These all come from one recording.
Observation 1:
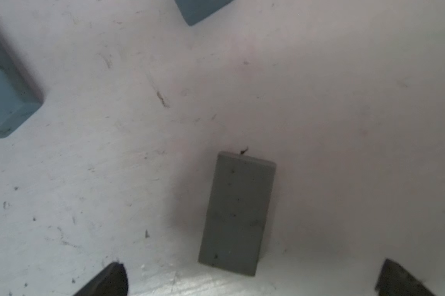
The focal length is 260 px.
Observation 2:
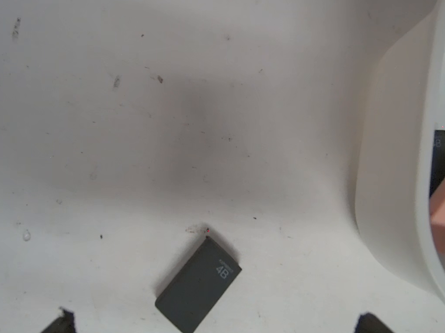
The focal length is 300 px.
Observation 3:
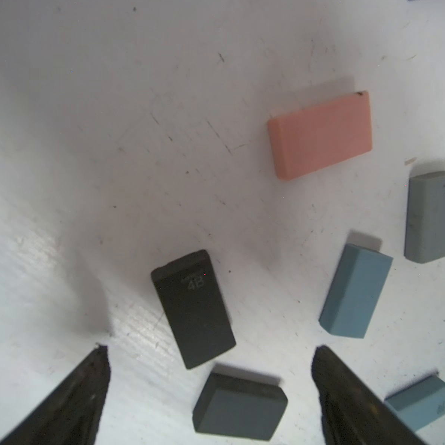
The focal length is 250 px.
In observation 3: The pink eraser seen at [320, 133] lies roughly 4 inches from the fingertips.
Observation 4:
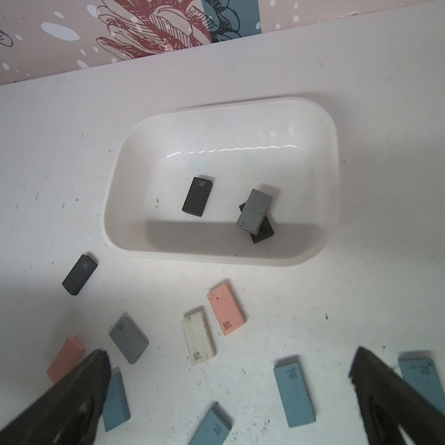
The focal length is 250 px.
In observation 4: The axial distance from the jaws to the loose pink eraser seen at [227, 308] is 5 inches.
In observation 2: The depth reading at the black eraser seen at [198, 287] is 6 inches.
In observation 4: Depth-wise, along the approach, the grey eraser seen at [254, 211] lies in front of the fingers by 7 inches.
